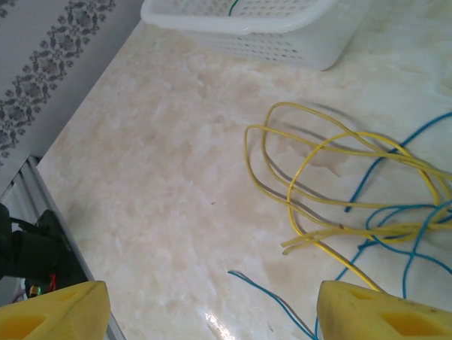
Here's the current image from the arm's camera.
To line up on the white basket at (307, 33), the camera view shows the gripper should go up.
The lateral shift required before the jaws line up with the white basket is three inches to the right.
In the gripper's forward direction, the gap from the tips to the white basket measures eight inches.
